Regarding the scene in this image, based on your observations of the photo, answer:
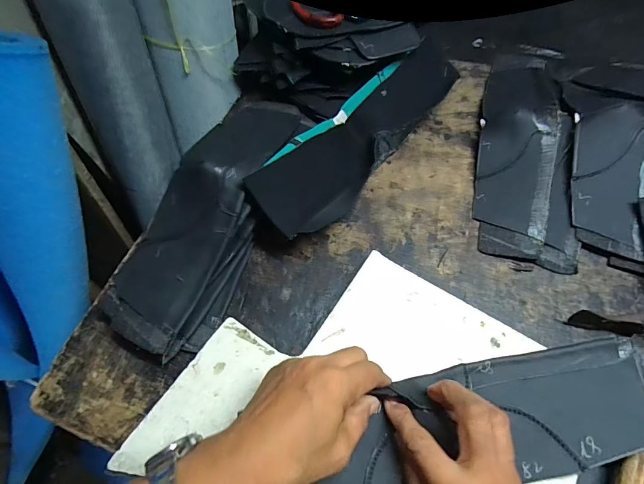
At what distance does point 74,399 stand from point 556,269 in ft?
1.591

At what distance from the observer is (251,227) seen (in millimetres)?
354

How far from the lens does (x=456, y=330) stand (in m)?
0.308

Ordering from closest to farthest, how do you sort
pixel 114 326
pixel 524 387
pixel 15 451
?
pixel 524 387 < pixel 114 326 < pixel 15 451

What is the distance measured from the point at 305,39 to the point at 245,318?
1.068 feet

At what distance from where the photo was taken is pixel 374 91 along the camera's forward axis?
1.413ft

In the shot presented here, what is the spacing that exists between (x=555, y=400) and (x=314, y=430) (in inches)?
7.86

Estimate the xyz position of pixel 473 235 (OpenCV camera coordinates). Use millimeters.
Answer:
(167, -7, 378)

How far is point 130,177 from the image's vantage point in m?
0.525

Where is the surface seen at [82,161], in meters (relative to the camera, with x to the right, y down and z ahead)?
(-0.346, -0.116, 0.494)

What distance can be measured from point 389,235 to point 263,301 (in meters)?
0.156

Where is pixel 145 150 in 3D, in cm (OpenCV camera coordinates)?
(-26.0, -13.5, 50.2)

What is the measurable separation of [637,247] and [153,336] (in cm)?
48.0

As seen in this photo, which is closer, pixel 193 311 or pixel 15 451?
pixel 193 311

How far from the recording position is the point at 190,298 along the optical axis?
32.4 cm

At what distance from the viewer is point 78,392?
318 millimetres

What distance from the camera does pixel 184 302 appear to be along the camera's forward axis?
12.71 inches

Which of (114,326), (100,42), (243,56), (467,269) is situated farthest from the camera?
(243,56)

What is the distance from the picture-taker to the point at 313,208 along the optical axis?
36.6 centimetres

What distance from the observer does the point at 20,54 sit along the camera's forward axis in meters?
0.315

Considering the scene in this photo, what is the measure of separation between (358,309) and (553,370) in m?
0.166

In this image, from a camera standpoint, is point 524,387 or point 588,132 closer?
point 524,387

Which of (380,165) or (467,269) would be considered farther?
(380,165)
